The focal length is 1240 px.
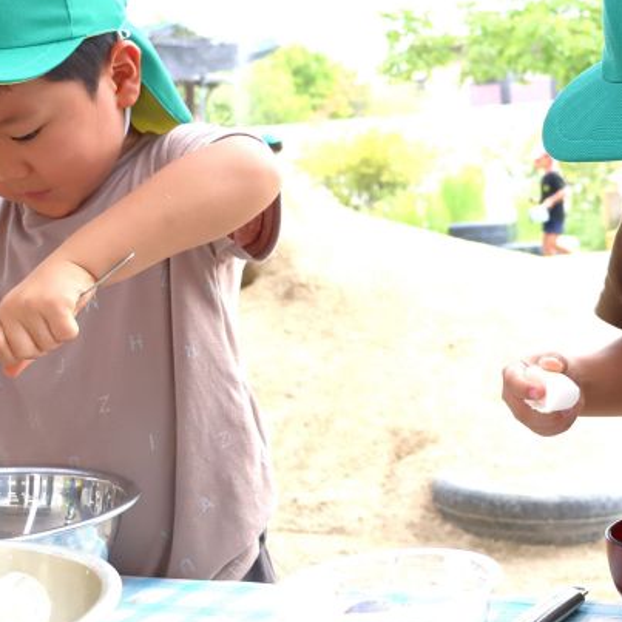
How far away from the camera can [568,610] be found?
1.05m

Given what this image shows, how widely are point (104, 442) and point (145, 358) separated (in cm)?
11

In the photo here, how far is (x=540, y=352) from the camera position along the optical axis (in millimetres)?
1284

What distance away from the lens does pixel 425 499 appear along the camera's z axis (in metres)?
4.95

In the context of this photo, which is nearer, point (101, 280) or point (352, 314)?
point (101, 280)

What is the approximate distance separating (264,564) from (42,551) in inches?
25.3

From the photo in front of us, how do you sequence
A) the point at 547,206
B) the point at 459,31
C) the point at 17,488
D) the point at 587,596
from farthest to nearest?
the point at 459,31 → the point at 547,206 → the point at 17,488 → the point at 587,596

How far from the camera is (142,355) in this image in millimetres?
1458

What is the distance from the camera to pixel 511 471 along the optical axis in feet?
17.1

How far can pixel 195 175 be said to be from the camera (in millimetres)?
1278

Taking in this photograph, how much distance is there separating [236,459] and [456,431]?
403 centimetres

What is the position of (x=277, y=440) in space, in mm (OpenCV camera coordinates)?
(-148, 569, 5520)

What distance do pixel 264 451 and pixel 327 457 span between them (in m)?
3.92

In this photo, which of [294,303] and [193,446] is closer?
[193,446]

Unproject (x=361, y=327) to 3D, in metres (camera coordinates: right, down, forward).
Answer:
(0.25, 0.08, 6.07)

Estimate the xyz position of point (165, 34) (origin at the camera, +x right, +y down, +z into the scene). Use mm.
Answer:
(-949, -1808, 8139)

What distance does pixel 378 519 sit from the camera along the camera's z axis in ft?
16.0

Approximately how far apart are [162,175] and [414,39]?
1217 cm

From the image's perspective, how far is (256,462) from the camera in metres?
1.47

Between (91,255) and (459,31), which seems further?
(459,31)

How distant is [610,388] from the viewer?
137cm

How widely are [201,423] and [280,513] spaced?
3.66 metres

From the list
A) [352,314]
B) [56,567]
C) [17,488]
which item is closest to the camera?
[56,567]
